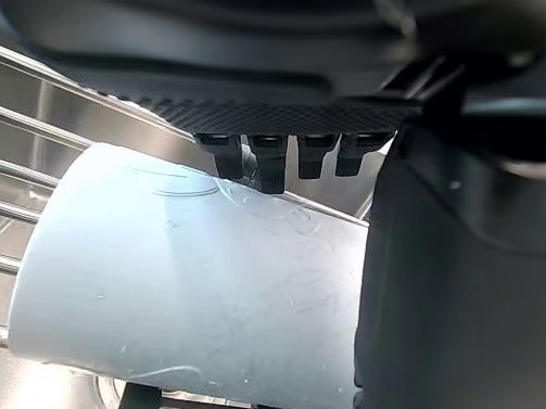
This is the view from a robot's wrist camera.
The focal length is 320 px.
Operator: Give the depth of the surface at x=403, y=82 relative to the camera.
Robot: 53 mm
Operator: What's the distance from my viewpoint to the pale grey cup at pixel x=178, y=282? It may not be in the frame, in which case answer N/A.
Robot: 93 mm
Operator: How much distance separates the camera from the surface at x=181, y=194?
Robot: 102 mm
